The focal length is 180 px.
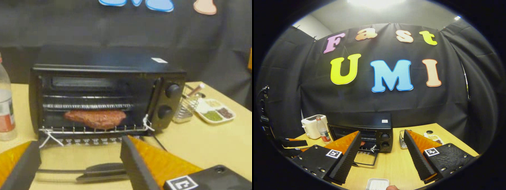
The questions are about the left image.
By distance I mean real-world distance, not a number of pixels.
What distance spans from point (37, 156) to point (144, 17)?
0.718 metres

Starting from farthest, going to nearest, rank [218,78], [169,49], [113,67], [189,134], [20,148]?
[218,78] → [169,49] → [189,134] → [113,67] → [20,148]

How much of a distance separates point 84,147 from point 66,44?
0.439 meters

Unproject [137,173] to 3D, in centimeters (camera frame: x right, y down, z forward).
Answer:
(1.1, 5.9, 11.1)

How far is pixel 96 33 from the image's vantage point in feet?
2.127

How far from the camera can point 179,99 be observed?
44.9 cm

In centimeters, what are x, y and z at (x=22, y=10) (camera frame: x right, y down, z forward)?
(-35.9, -33.7, 49.1)

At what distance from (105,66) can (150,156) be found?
28.5 cm

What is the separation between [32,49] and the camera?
1.903 ft

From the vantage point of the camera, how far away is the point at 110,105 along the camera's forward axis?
20.37 inches

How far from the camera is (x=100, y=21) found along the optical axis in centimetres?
63.1

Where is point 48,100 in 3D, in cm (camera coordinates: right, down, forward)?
(-21.1, 2.1, 46.0)

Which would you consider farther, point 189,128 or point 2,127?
point 189,128

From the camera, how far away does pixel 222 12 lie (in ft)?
2.788

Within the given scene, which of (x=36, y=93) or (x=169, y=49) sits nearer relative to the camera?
(x=36, y=93)

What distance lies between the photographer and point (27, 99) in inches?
21.49

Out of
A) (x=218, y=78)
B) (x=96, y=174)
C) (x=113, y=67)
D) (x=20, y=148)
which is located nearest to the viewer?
(x=20, y=148)

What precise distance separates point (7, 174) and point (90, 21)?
0.653 meters

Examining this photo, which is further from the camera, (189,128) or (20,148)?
(189,128)

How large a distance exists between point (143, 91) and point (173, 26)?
0.485 metres

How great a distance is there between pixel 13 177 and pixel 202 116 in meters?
0.598

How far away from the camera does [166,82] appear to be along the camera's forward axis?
1.344 feet

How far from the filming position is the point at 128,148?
0.142 m
